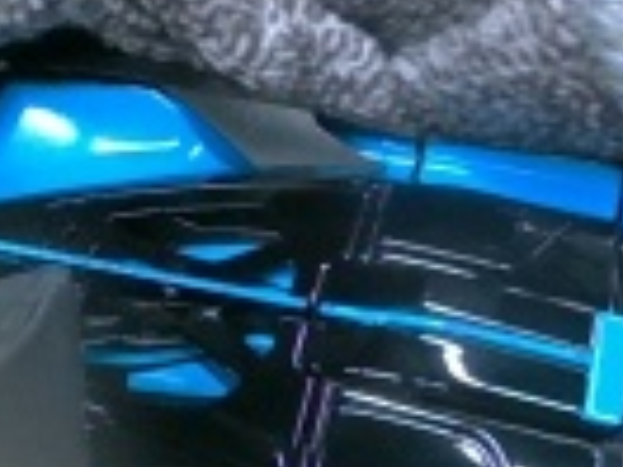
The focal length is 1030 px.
1. Could you estimate how far the spot at pixel (361, 238) is from the camera?
about 4.1 inches
2. Kindly provide the distance between the spot at pixel (195, 271) and the spot at pixel (535, 21).
about 1.8 inches
3. please estimate depth for the spot at pixel (309, 261)
about 4.1 inches
4. The spot at pixel (115, 143) and the spot at pixel (375, 426): distance?
about 1.8 inches
5. Guess how far the spot at pixel (115, 143) is from the lens.
about 4.7 inches
